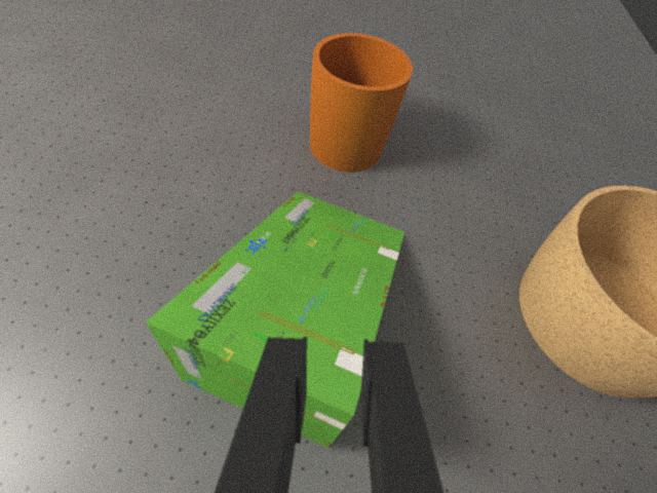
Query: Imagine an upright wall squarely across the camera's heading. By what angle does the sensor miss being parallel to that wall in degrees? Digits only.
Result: 55
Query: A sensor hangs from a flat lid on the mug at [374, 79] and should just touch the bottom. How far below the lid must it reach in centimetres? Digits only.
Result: 8.9
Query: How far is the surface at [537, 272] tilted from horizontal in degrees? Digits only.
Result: 84
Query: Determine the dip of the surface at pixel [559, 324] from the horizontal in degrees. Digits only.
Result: 85
